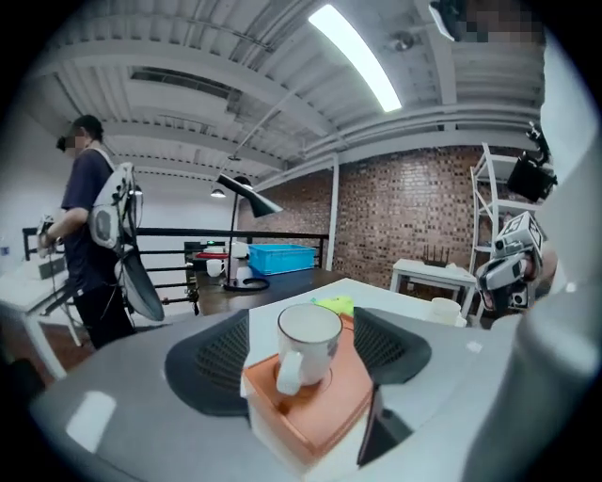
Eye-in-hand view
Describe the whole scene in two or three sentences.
A wide fisheye view shows a white mug on a brown-topped box between two dark gripper fingers. Behind it are tables with a desk lamp, a blue crate and other items, in a room with a brick wall and a white ceiling. A person in dark clothes stands on the left wearing a bulky white device on their back, and some robotic equipment is visible on the right.
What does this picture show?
It shows a gripper's view of a white mug sitting on a box in a workshop-like room, with a person standing off to the left.
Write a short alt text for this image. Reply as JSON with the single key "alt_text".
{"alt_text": "Fisheye view of a white mug on a brown-topped box between dark gripper fingers, in a room with a brick wall"}
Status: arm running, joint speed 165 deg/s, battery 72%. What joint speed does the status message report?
165 deg/s
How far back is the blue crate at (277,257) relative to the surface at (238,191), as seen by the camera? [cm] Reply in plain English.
Along the optical axis, the blue crate at (277,257) is offset behind the surface at (238,191) by 28 centimetres.
